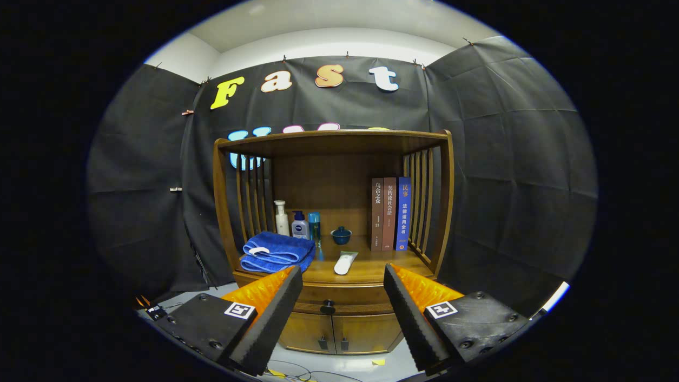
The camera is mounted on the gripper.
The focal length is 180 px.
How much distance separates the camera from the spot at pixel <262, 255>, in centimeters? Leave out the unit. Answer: 40.3
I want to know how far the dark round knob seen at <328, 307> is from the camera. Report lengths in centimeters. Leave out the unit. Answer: 32.2
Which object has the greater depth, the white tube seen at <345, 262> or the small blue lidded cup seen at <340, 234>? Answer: small blue lidded cup
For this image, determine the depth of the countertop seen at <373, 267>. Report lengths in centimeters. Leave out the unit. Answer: 43.6
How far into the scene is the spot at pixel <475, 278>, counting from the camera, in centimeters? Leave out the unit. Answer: 64.1
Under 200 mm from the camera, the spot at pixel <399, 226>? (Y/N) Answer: N
